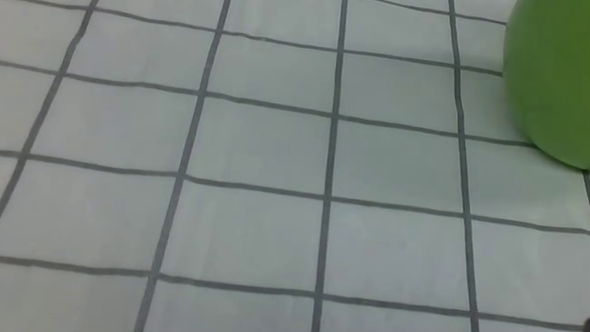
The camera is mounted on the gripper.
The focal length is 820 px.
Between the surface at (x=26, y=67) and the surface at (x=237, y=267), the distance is 0.11 meters.
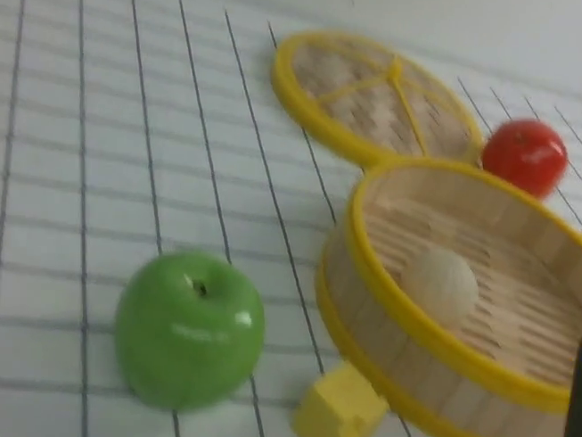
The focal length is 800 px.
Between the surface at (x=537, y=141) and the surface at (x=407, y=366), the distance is 0.32 meters.
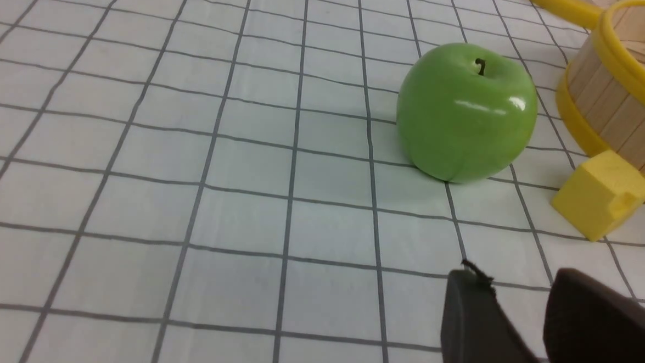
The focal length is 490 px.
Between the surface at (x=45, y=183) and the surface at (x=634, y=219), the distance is 0.34 meters.
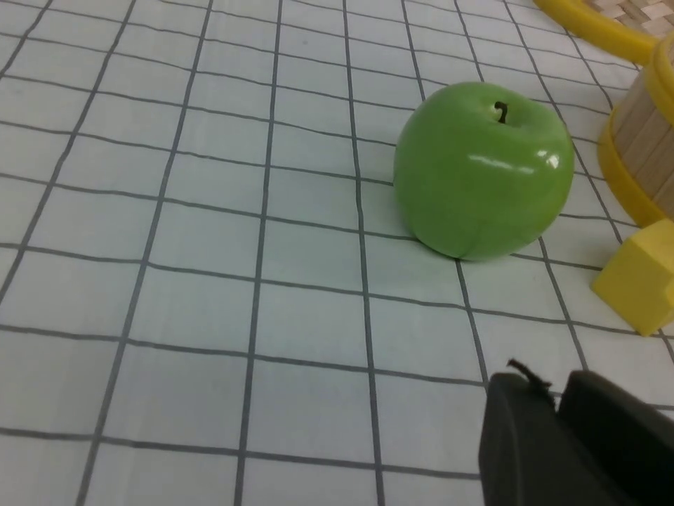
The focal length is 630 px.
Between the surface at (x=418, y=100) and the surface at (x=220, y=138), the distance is 0.14 meters.
